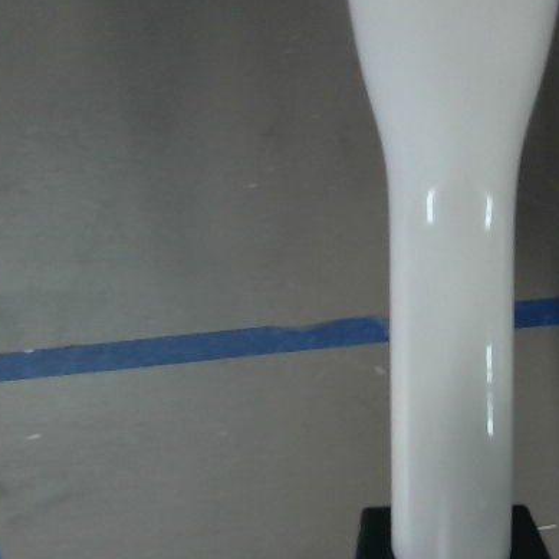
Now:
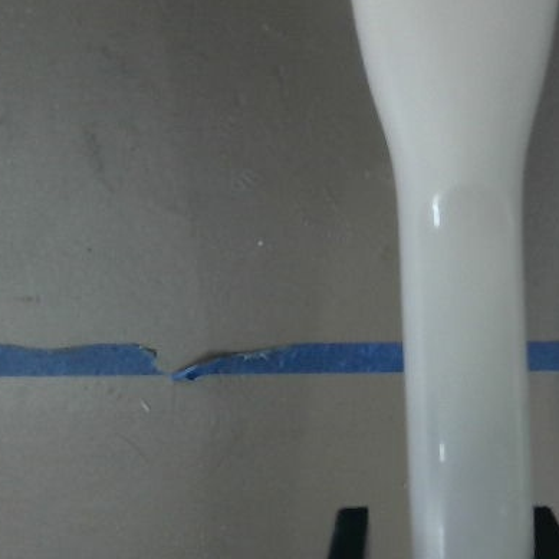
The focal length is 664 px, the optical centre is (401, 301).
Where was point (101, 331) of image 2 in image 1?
[345, 307]
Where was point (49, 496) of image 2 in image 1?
[298, 458]
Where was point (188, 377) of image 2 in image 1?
hidden
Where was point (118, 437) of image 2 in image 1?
[357, 400]
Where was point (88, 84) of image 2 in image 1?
[338, 94]
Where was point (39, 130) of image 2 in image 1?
[297, 138]
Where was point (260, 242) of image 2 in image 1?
hidden
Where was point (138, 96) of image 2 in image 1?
hidden
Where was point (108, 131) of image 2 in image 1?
[354, 133]
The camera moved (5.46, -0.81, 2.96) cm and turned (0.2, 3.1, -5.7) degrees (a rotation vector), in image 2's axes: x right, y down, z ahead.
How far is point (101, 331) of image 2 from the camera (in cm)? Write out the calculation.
In image 1: (345, 307)
Lens distortion: small
With the camera's turn undone = (345, 307) rotated by (-0.2, -3.1, 5.7) degrees = (308, 302)
Parallax in x = 308 - 101 = 207 px
Pixels from centre = 308 - 401 = -93 px
Depth = (focal length * move right - pixels from centre * move ahead) / parallax = (664 * 5.46 - (-93) * 2.96) / 207 = (3625.44 - (-275.28)) / 207 = 3900.72 / 207 = 18.8 cm
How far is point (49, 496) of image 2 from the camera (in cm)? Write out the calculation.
In image 1: (298, 458)
Lens distortion: small
With the camera's turn undone = (298, 458) rotated by (-0.2, -3.1, 5.7) degrees = (245, 449)
Parallax in x = 245 - 49 = 196 px
Pixels from centre = 245 - 401 = -156 px
Depth = (focal length * move right - pixels from centre * move ahead) / parallax = (664 * 5.46 - (-156) * 2.96) / 196 = (3625.44 - (-461.76)) / 196 = 4087.2 / 196 = 20.9 cm
